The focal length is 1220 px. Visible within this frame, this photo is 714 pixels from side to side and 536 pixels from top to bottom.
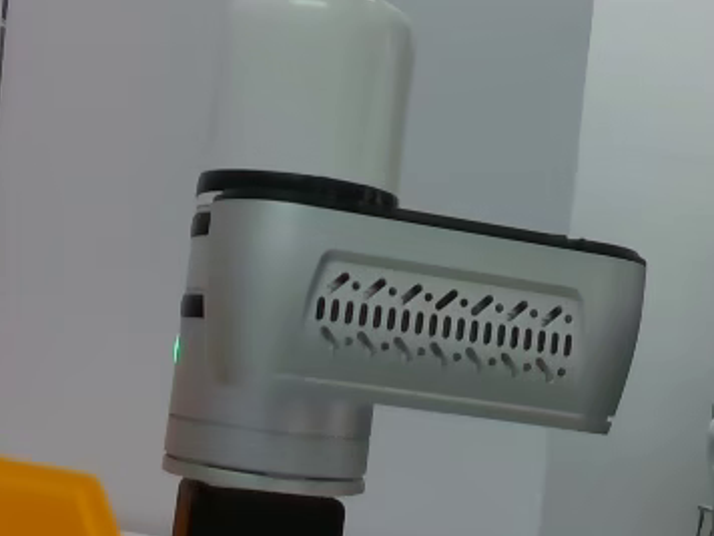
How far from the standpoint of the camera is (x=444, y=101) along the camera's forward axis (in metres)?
0.796

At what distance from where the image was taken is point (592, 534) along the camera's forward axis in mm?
2543

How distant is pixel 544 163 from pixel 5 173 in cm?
37.0

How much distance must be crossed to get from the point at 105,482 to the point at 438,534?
0.748 feet

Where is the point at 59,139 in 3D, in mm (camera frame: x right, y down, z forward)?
(-206, -89, 837)

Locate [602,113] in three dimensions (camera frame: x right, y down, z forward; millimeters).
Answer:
(501, -316, 2518)

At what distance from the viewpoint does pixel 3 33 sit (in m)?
0.843

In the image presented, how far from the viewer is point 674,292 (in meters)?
2.495

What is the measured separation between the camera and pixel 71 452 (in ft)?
2.745

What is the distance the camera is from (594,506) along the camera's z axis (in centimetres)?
253.9

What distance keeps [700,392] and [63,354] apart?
1.882 meters

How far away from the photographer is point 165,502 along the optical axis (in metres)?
0.826

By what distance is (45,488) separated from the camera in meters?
0.474

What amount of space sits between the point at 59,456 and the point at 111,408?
51mm

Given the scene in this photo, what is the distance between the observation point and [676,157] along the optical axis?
8.176 ft

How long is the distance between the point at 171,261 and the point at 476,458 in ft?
0.790

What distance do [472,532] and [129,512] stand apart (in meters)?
0.231

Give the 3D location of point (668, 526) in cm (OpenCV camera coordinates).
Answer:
(62.4, 51.9, 250.6)
